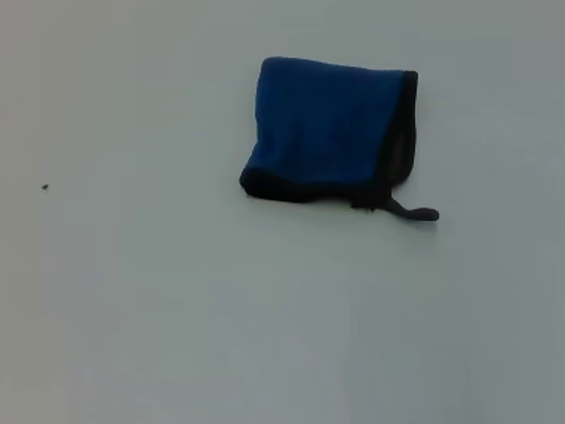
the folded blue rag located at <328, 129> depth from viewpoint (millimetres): 591
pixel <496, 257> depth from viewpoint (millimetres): 548
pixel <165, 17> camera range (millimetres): 670
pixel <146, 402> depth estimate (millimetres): 506
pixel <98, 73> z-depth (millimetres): 642
